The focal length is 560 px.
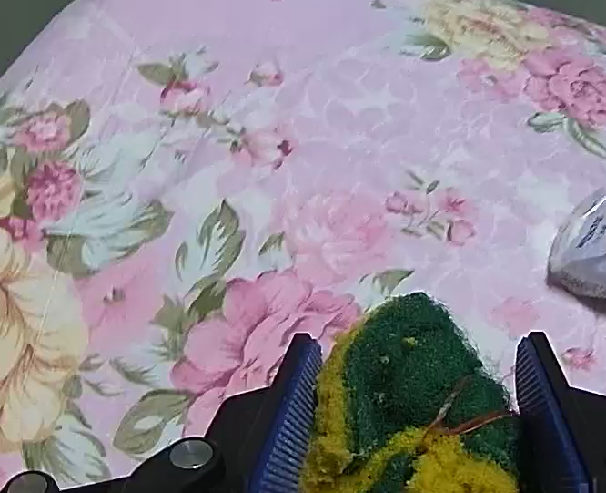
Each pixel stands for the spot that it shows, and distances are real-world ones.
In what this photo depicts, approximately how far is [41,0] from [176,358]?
0.864m

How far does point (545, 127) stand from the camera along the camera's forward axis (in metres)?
0.302

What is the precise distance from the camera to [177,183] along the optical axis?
24.8 cm

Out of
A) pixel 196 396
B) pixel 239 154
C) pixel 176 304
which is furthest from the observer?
pixel 239 154

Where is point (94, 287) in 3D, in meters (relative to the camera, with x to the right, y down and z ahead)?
(-0.084, 0.017, 0.214)

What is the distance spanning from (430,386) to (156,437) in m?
0.112

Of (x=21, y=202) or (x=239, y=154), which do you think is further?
(x=239, y=154)

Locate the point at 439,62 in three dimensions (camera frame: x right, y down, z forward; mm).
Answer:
(83, -114, 328)

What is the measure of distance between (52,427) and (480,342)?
16.5cm

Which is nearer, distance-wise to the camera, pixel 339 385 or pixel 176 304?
pixel 339 385

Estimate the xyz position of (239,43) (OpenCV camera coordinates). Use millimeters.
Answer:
(-40, -118, 315)

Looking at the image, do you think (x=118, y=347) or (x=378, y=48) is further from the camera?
(x=378, y=48)

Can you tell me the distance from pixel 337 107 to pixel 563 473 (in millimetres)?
244

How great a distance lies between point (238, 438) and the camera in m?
0.091

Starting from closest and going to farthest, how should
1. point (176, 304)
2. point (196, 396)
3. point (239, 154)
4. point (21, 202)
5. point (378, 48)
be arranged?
1. point (196, 396)
2. point (176, 304)
3. point (21, 202)
4. point (239, 154)
5. point (378, 48)

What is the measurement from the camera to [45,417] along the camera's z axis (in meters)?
0.180

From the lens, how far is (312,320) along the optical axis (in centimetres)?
21.3

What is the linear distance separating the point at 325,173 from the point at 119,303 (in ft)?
0.368

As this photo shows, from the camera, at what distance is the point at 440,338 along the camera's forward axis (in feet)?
0.373

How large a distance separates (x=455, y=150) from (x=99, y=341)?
195mm

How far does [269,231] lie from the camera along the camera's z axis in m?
0.237

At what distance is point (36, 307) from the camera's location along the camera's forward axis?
205 mm

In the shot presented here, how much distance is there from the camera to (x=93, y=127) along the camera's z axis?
0.264m
